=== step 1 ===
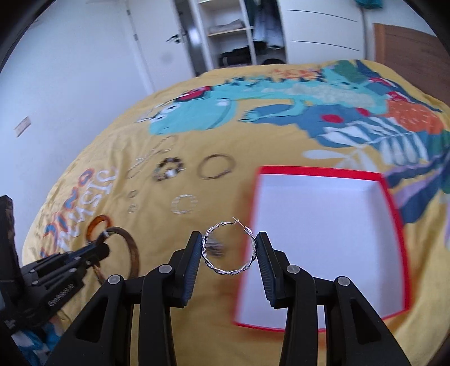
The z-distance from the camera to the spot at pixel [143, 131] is 53.2 centimetres.
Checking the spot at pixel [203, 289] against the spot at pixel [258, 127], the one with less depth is the spot at pixel [203, 289].
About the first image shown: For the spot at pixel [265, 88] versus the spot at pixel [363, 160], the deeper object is the spot at pixel [265, 88].
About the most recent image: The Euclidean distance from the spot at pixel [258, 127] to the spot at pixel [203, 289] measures 35.0 centimetres.
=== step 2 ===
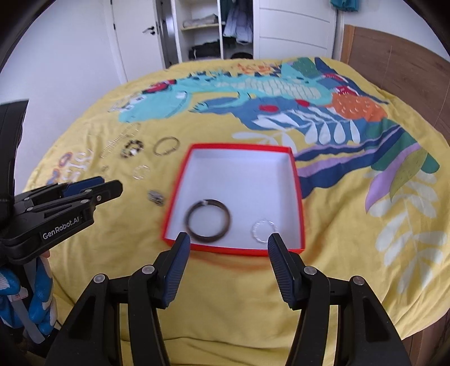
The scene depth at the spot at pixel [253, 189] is 31.5 centimetres.
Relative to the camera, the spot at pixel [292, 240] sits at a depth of 24.5 centimetres.
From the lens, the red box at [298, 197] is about 26.4 centimetres away.
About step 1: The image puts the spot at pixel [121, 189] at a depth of 35.5 centimetres.
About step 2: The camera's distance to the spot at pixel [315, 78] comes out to 65.6 centimetres.
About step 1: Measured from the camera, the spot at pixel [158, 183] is 33.6 centimetres away.
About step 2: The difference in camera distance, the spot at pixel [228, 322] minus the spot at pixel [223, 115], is -28.5 centimetres.
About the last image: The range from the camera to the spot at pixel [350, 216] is 24.8 centimetres.
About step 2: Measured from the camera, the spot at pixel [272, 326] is 17.4 centimetres away.
